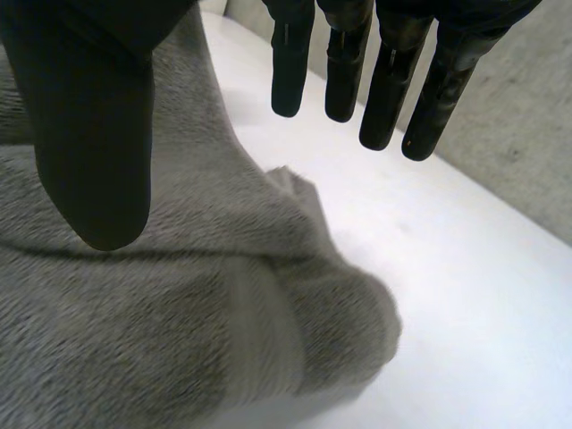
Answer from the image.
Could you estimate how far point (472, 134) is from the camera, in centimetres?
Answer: 63.4
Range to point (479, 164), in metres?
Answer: 0.637
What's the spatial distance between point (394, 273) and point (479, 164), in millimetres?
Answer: 433
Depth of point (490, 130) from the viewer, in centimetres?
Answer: 61.5
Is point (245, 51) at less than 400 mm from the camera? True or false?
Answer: false
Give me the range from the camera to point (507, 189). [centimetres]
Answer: 61.7
